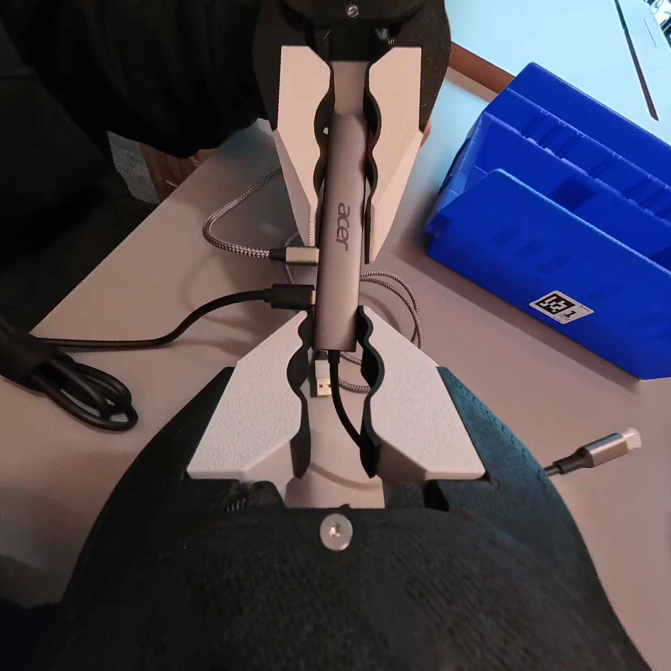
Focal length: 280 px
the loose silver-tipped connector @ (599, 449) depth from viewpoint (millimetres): 140
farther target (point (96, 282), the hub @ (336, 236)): point (96, 282)
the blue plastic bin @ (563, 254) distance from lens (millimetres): 219
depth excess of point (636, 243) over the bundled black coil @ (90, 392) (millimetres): 200
